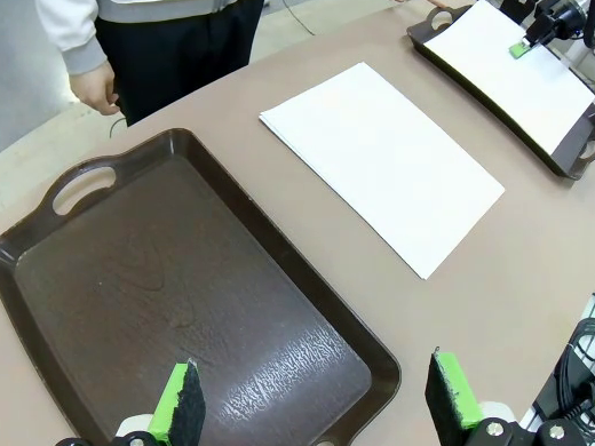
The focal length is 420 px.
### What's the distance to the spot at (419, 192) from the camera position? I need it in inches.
20.5 in

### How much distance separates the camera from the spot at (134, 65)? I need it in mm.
668 mm

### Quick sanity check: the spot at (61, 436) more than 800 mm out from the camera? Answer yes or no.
No

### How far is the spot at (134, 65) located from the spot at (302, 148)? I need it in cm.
38.2 cm

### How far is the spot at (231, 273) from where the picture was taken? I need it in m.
0.426 m

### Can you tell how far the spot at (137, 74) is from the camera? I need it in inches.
27.1 in

